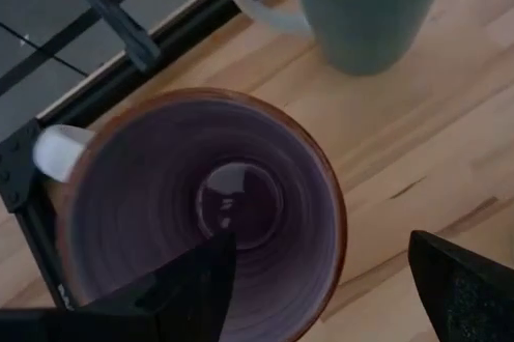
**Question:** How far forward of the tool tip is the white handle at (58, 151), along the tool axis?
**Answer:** 15.0 centimeters

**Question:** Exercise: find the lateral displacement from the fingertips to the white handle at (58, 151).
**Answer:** left by 19.2 centimeters

